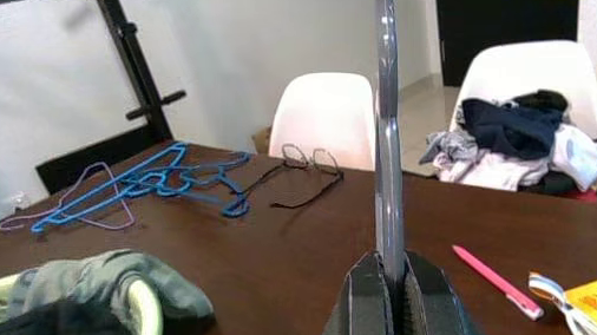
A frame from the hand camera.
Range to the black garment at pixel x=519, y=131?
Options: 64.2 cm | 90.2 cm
90.2 cm
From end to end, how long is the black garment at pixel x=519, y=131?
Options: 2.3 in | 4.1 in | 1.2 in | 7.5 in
7.5 in
